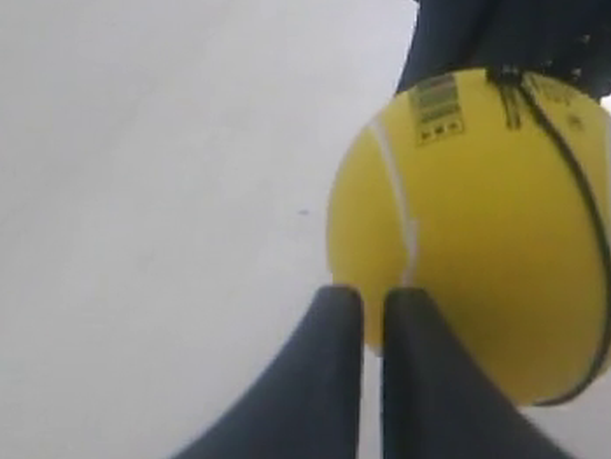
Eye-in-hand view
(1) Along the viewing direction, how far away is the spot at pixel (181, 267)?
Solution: The spot at pixel (181, 267) sits about 38.8 centimeters away.
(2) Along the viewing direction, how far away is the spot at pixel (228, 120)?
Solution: The spot at pixel (228, 120) sits about 46.9 centimeters away.
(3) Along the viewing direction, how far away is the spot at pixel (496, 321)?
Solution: The spot at pixel (496, 321) sits about 13.7 centimeters away.
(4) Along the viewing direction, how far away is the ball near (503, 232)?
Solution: The ball near (503, 232) sits about 13.5 centimeters away.
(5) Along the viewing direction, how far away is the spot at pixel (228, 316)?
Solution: The spot at pixel (228, 316) sits about 36.8 centimeters away.
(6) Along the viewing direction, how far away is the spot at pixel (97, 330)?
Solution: The spot at pixel (97, 330) sits about 36.2 centimeters away.
